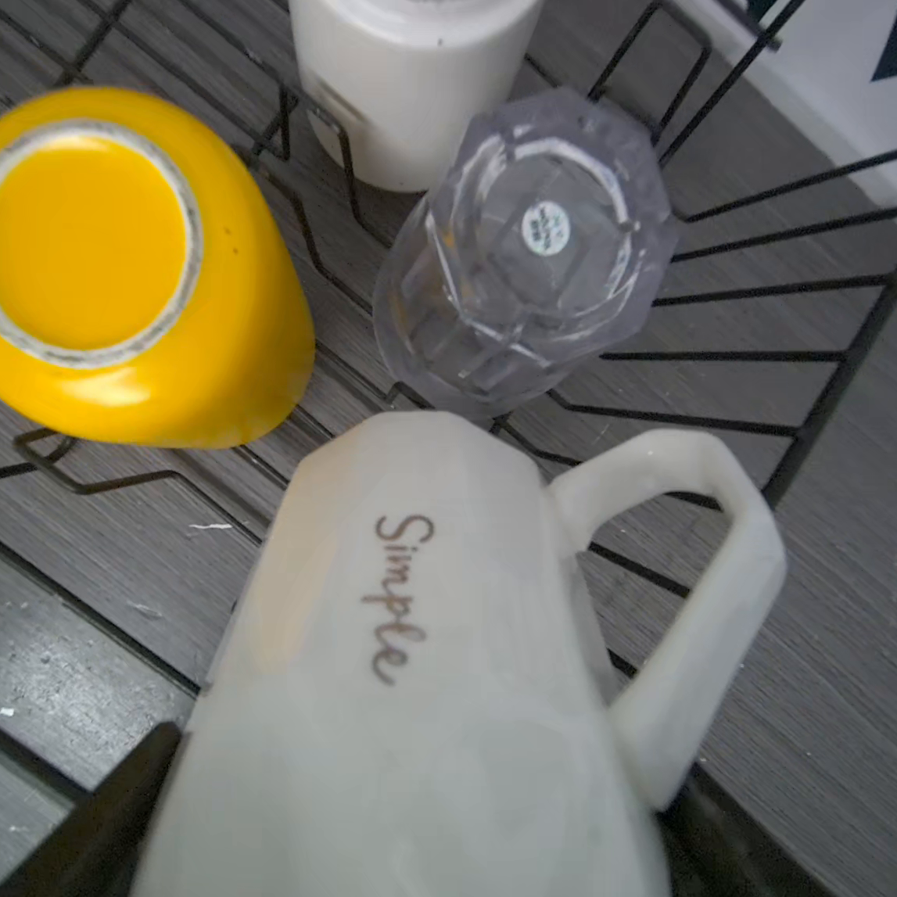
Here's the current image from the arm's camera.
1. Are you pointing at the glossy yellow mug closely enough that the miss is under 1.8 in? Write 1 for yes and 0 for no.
0
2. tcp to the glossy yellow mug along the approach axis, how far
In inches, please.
2.0 in
